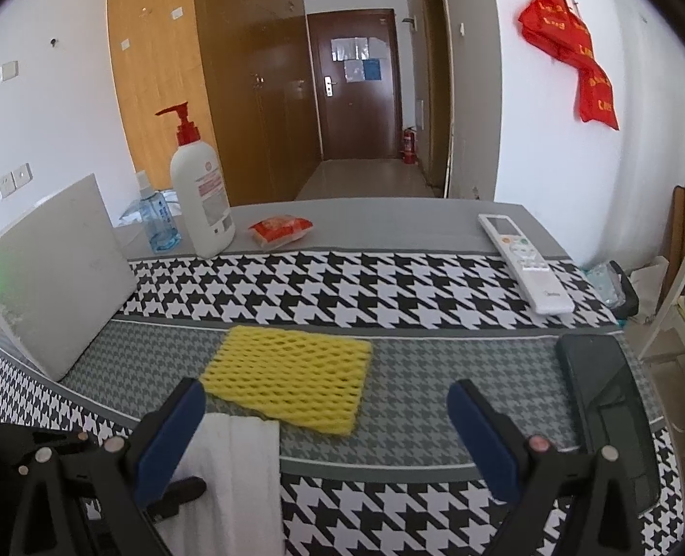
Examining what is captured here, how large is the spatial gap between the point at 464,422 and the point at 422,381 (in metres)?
0.107

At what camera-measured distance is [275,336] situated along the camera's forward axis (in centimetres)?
21.7

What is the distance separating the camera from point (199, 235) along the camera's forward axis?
0.332 metres

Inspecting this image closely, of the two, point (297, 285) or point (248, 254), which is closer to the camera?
point (297, 285)

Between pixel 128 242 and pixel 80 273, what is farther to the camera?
pixel 128 242

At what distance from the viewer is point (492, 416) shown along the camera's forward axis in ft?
0.255

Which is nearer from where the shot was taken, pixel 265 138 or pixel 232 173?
pixel 232 173

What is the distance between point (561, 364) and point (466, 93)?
162.8 cm

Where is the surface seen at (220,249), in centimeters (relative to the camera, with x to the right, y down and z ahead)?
(-15.7, -3.8, 35.9)

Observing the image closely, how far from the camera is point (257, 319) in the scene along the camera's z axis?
25.6 cm

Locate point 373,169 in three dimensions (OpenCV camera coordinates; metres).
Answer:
(0.361, -1.231, 3.198)

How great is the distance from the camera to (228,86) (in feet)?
4.122

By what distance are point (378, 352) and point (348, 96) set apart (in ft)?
12.183

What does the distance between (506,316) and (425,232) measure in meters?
0.163

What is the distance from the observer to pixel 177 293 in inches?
11.73

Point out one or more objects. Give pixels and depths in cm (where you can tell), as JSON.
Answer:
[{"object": "small clear spray bottle", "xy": [155, 219]}, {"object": "desk", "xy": [373, 219], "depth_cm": 40.0}, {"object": "white pump bottle", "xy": [201, 199], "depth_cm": 31.2}, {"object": "white remote", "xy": [522, 262], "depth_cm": 26.6}, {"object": "black phone", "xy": [610, 396]}, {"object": "white board", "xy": [53, 276]}]

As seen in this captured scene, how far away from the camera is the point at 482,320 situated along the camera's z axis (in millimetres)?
234

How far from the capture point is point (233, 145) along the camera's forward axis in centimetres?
140.9
